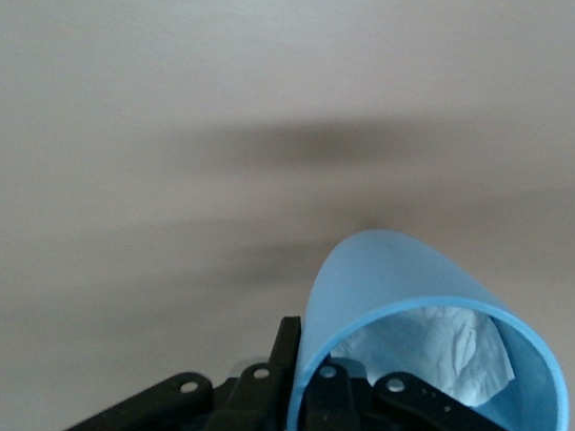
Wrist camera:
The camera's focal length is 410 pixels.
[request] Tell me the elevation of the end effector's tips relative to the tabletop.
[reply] 112 millimeters
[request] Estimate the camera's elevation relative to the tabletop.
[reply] 252 millimeters
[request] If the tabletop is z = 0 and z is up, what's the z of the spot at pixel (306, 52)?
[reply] 0 millimeters
